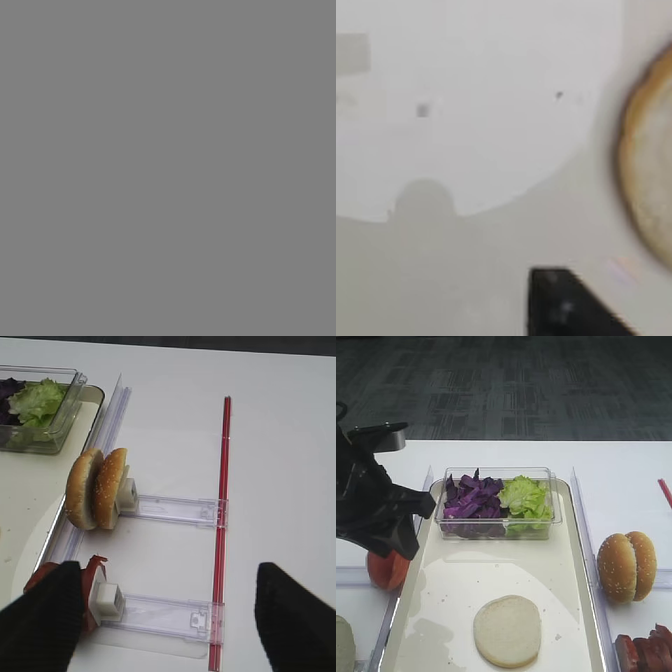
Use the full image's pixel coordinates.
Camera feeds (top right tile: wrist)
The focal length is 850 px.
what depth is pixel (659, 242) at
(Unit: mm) 254 millimeters
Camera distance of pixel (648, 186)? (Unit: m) 0.250 meters
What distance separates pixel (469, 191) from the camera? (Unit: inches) 9.2 inches
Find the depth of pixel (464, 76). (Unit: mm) 224 millimeters
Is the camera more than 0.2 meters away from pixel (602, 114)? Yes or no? yes
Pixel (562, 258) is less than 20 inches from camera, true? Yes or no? yes
